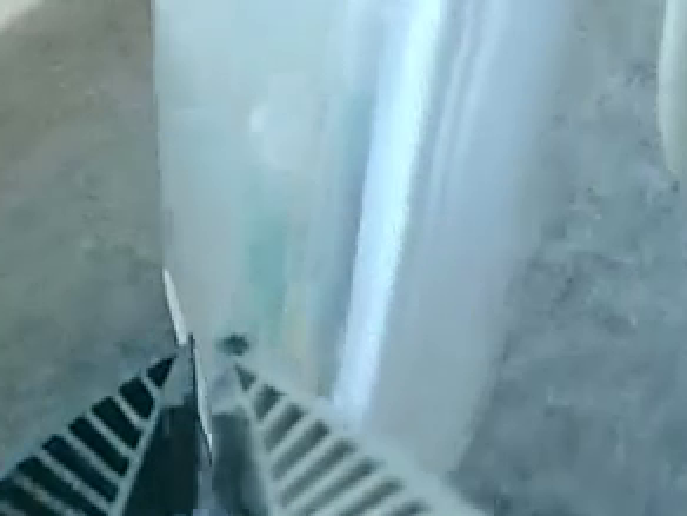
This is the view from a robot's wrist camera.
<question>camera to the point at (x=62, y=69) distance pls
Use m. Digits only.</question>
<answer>0.478</answer>
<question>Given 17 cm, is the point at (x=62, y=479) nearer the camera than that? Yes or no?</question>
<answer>Yes.</answer>
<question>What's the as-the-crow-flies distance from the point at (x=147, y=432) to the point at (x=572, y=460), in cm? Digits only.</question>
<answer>16.5</answer>
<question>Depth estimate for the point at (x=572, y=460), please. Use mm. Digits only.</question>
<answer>263</answer>
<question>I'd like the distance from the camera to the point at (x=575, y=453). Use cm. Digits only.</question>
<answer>26.4</answer>
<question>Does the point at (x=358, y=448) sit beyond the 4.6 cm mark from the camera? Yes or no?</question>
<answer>Yes.</answer>
